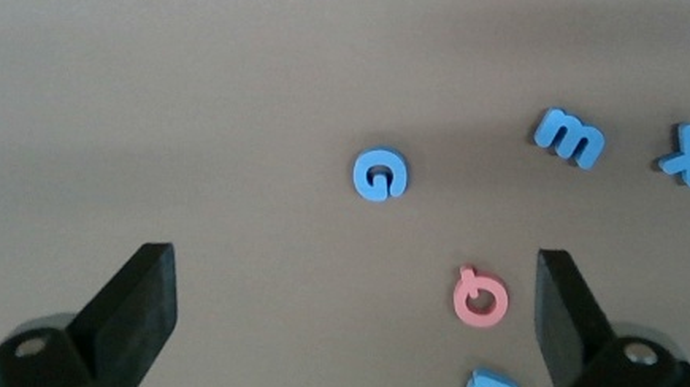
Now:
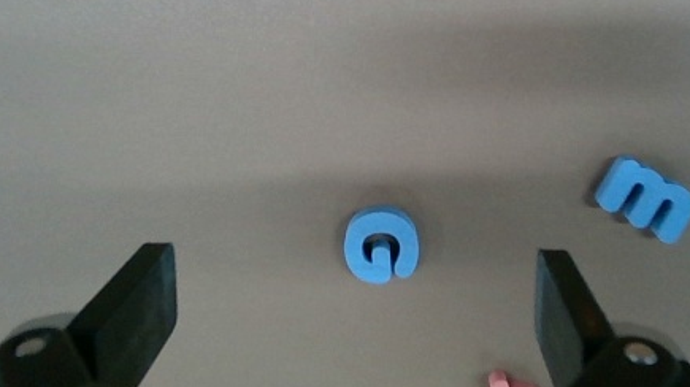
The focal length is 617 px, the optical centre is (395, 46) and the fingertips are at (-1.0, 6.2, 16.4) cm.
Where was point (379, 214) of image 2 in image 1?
[378, 152]
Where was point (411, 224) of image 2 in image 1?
[401, 158]
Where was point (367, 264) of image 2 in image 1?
[369, 187]
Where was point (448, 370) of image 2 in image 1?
[430, 264]
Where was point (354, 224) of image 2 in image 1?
[359, 159]
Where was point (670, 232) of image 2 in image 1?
[586, 161]
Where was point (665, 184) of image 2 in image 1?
[582, 127]
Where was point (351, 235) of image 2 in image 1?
[358, 167]
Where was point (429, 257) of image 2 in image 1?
[415, 182]
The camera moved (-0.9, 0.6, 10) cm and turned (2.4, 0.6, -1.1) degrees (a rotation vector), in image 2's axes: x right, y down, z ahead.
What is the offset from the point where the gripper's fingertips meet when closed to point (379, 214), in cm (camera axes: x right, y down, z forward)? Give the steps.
In image 1: (378, 152)
Lens distortion: small
Corrected for the turn = (378, 152) rotated by (-2.4, -0.6, 1.1) degrees = (369, 178)
Parallax in y = 178 − 214 = -36 px
Pixels from centre = 178 − 46 = 132 px
Depth = (focal length × move down − pixels from centre × move ahead) / parallax = (617 × 0.6 − 132 × 10) / (-36) = (370.2 − 1320) / (-36) = -949.8 / (-36) = 26.4 cm
Right of the camera = (x − centre x) × depth / focal length = (379 − 395) × 26.4 / 617 = -0.7 cm
Down from the camera = (y − centre y) × depth / focal length = (214 − 46) × 26.4 / 617 = 7.2 cm
From the fingertips = (right, down, depth) − fingertips = (-0.7, 7.2, 26.4) − (-1.0, 6.2, 16.4) = (0.3, 1.0, 10.0) cm
Would closing now pinch that exact spot? no
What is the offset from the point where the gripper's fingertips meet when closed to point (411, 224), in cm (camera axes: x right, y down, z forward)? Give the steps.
In image 1: (401, 158)
Lens distortion: small
Corrected for the turn = (401, 158) rotated by (-2.4, -0.6, 1.1) degrees = (392, 185)
Parallax in y = 185 − 224 = -39 px
Pixels from centre = 185 − 46 = 139 px
Depth = (focal length × move down − pixels from centre × move ahead) / parallax = (617 × 0.6 − 139 × 10) / (-39) = (370.2 − 1390) / (-39) = -1019.8 / (-39) = 26.1 cm
Right of the camera = (x − centre x) × depth / focal length = (411 − 395) × 26.1 / 617 = 0.7 cm
Down from the camera = (y − centre y) × depth / focal length = (224 − 46) × 26.1 / 617 = 7.5 cm
From the fingertips = (right, down, depth) − fingertips = (0.7, 7.5, 26.1) − (-1.0, 6.2, 16.4) = (1.7, 1.3, 9.7) cm
Would closing now pinch that exact spot? no
